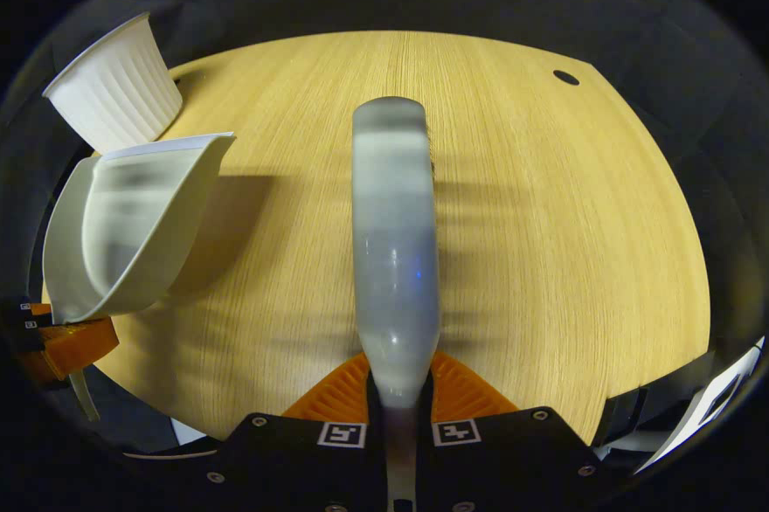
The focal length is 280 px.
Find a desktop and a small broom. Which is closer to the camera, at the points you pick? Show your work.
Desktop: pixel (546, 236), depth ≈ 18.9 cm
Small broom: pixel (393, 236), depth ≈ 10.7 cm
Compare the depths: 10.7 < 18.9
Closer to the camera: small broom
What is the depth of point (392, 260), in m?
0.105
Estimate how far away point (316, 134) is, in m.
0.239
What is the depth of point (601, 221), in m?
0.194
